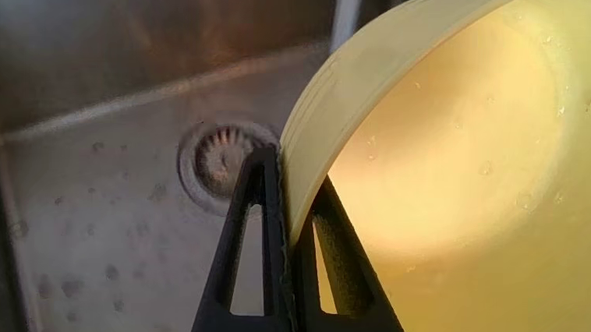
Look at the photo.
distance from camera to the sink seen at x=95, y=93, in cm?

49.0 centimetres

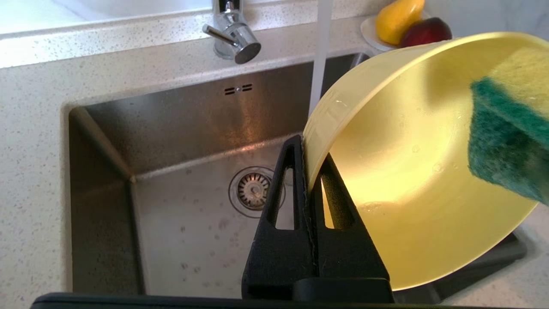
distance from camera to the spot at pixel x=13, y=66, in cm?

39.8 centimetres

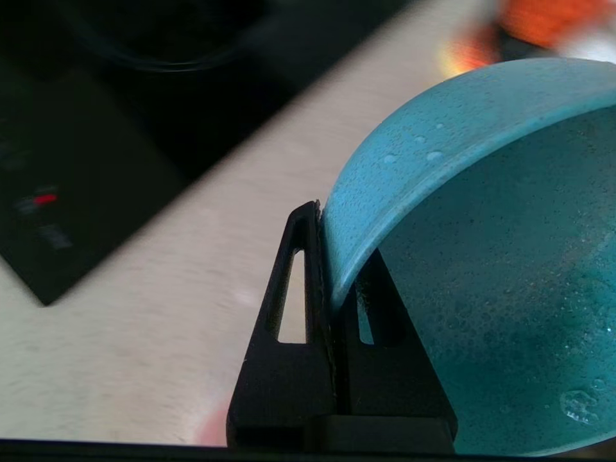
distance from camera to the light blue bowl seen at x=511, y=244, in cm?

17.8 centimetres

